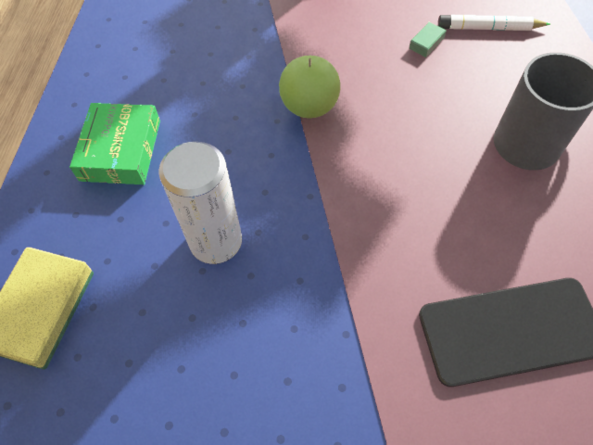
[INFO] depth reading for the phone at (509, 331): 48.6 centimetres.
[INFO] distance from camera to the can at (202, 200): 42.8 centimetres.
[INFO] Distance (the spot at (108, 134), the block at (427, 39)): 38.8 centimetres.
[INFO] the block at (427, 39) observed depth: 65.4 centimetres.
